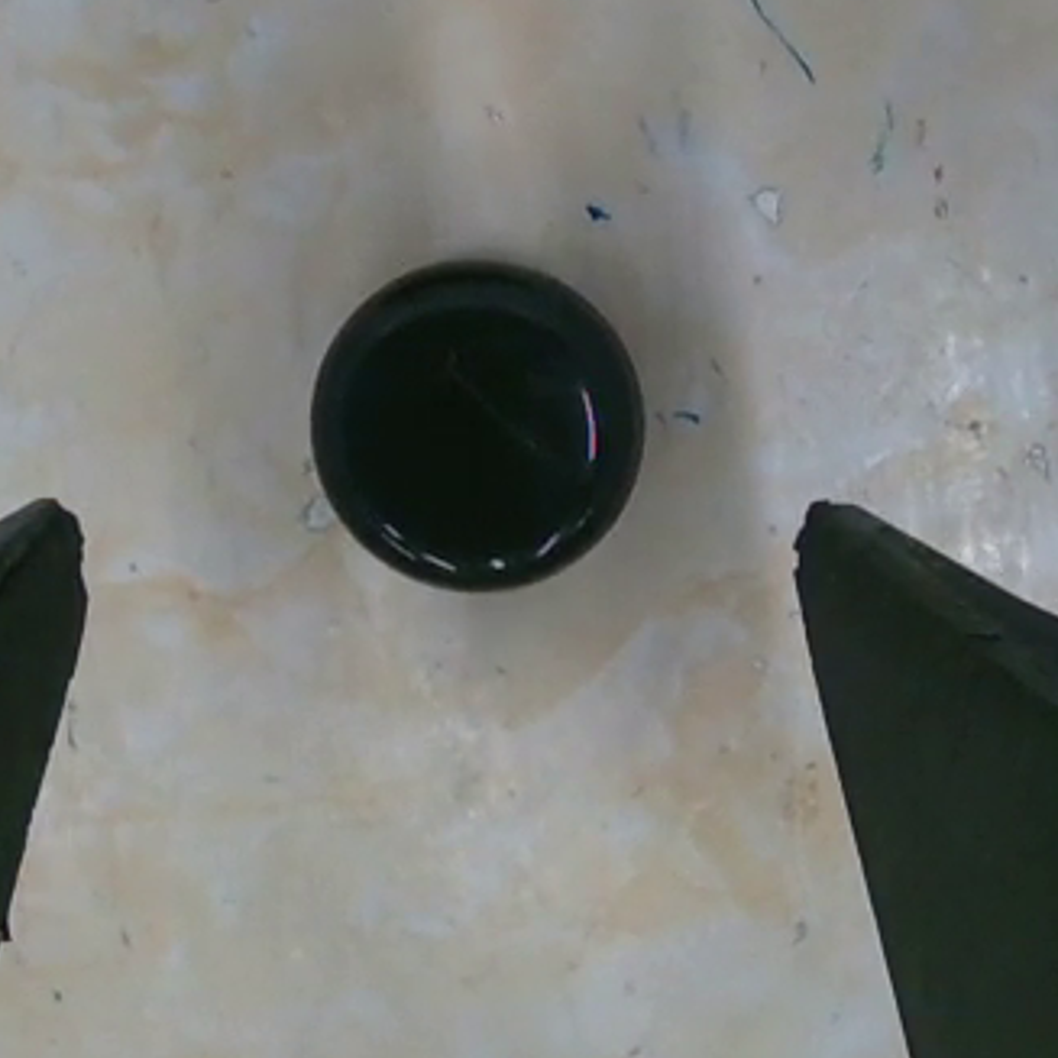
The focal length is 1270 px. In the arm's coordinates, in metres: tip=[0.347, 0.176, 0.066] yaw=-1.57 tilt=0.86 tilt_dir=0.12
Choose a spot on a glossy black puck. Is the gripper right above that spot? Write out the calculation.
Glossy black puck: at (477, 431)
Going straight down, the gripper lands at: (483, 490)
Offset right in the image ~ -0.001 m
Offset up in the image ~ 0.008 m
Image right, in the arm's axes = (cos(yaw), sin(yaw)) = (cos(-1.57), sin(-1.57)) = (0.001, -1.000)
Image up, in the arm's axes = (-sin(yaw), cos(yaw)) = (1.000, 0.001)
Move = offset right * image right + offset up * image up = -0.001 * (0.001, -1.000) + 0.008 * (1.000, 0.001) = (0.008, 0.001) m
New position = tip + move = (0.347, 0.176) + (0.008, 0.001) = (0.355, 0.177) m
Distance to move = sqrt(0.008**2 + 0.001**2) = 0.008 m
Lined up (within 0.02 m)? 0.008 < 0.02, so yes
